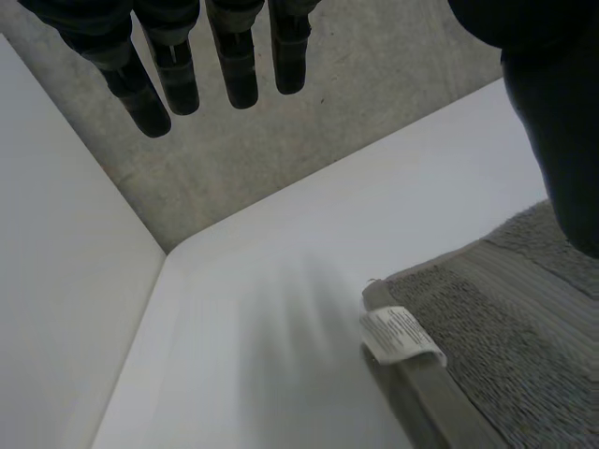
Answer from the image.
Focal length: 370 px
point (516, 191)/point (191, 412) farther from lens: point (516, 191)
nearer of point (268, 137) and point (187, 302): point (187, 302)
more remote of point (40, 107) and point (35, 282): point (40, 107)
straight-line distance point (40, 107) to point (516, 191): 58cm
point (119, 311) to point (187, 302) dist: 8cm
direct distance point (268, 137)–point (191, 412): 43cm
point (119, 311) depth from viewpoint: 43cm
